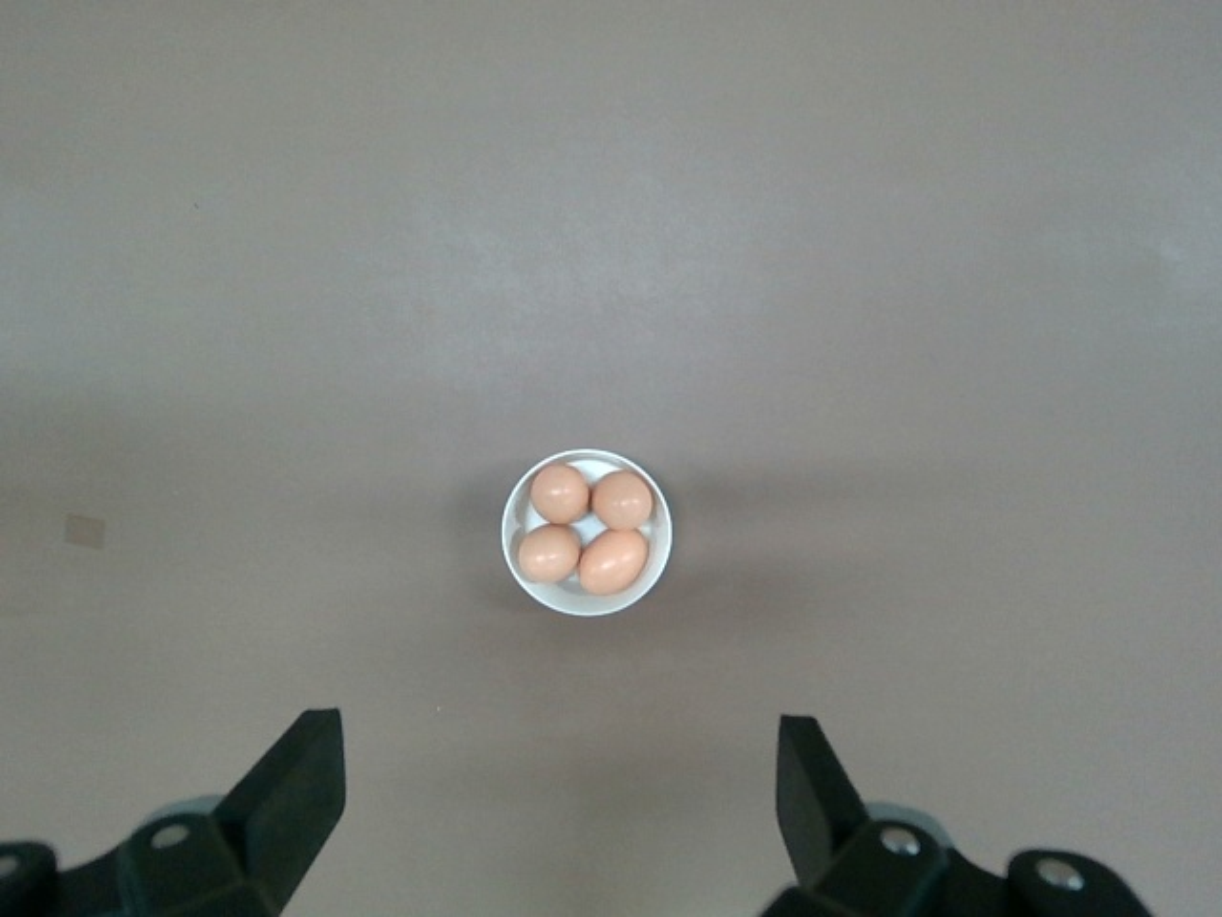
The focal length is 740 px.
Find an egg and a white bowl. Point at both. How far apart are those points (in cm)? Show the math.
Egg: pixel (613, 558), depth ≈ 51.6 cm
White bowl: pixel (566, 597), depth ≈ 53.5 cm
Gap in the image plane ≈ 4.6 cm
Depth gap = 53.5 − 51.6 = 1.9 cm
Straight-line distance = √(gap in the image plane² + depth gap²) = √(4.6² + 1.9²) = 5.0 cm
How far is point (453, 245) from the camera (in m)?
0.537
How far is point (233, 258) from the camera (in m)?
0.538
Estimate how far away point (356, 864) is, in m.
0.595
